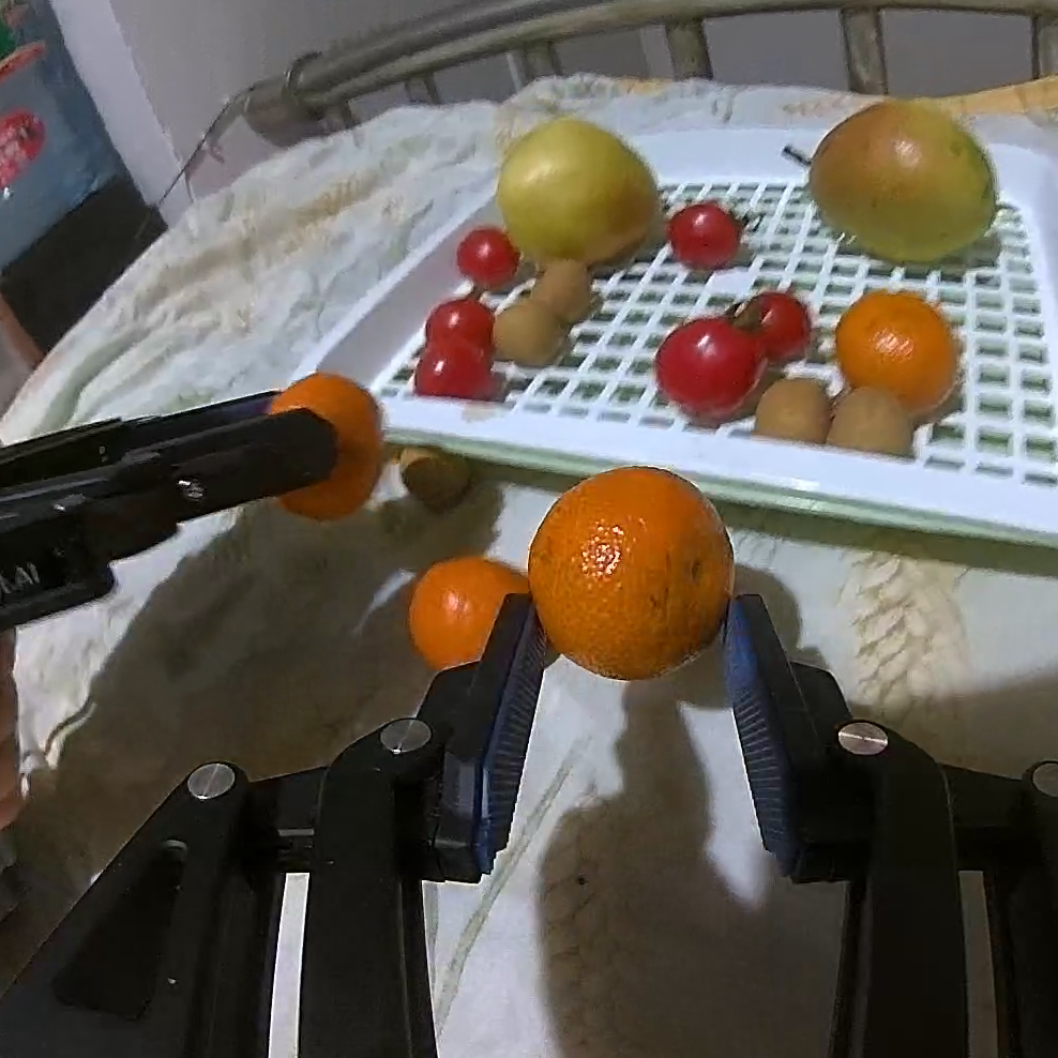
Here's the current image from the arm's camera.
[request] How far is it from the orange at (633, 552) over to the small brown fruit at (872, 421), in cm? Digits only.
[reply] 9.4
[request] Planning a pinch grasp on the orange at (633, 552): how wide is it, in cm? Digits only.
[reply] 3.6
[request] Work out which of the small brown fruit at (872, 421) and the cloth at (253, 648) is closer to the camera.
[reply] small brown fruit
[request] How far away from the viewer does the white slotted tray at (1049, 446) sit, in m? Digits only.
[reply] 0.176
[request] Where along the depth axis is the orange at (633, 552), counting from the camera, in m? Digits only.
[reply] 0.105
